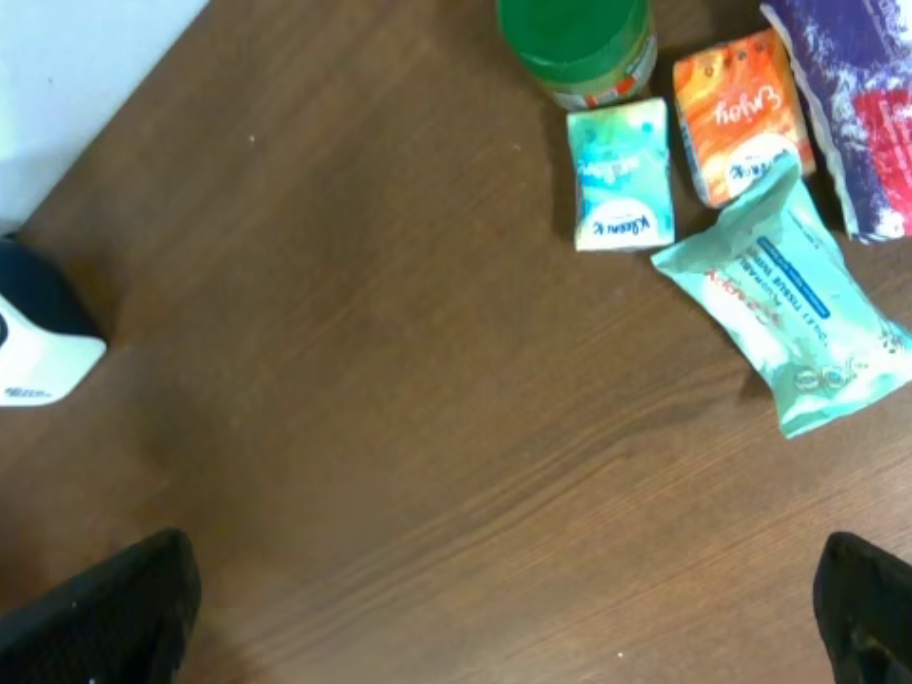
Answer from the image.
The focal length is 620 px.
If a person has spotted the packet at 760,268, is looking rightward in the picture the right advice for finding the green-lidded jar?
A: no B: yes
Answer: A: no
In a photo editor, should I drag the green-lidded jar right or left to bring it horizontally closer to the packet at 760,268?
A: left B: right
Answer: B: right
